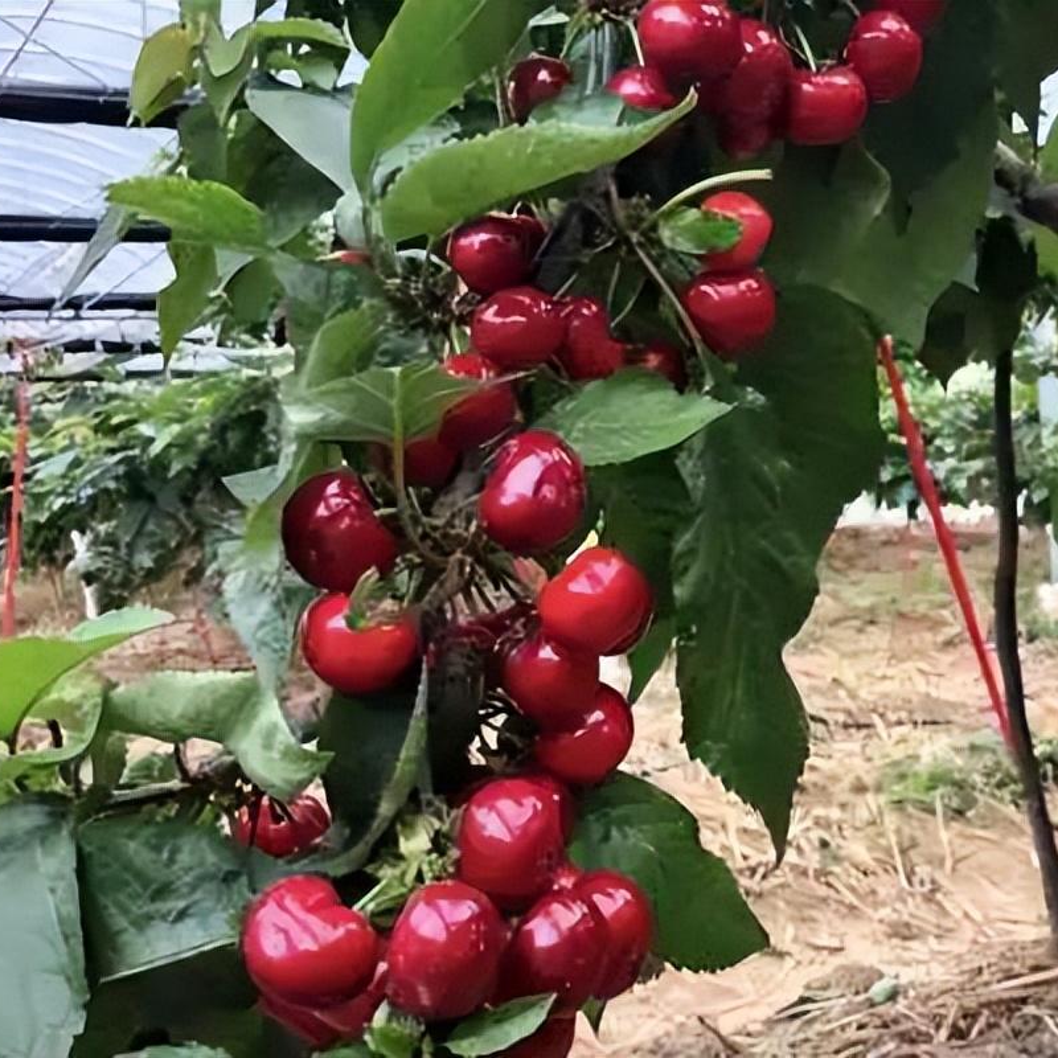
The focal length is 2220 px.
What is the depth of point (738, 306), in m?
0.485
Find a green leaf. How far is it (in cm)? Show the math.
Pixel: (505, 165)
Endpoints: (382, 206), (693, 105)
Span in pixels = √((693 − 382)² + (206 − 105)²) = 327 px
Physical span ≈ 6.7 cm
Depth = focal length × physical span ÷ span in pixels = 2220 × 6.7 ÷ 327 = 45.5 cm
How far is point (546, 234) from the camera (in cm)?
48.5
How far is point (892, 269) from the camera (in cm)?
55.8
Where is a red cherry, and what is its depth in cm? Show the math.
Pixel: (445, 952)
Endpoints: (422, 1018), (468, 885)
Span in pixels = √((468 − 422)² + (1018 − 885)²) = 141 px
Physical span ≈ 2.7 cm
Depth = focal length × physical span ÷ span in pixels = 2220 × 2.7 ÷ 141 = 42.5 cm
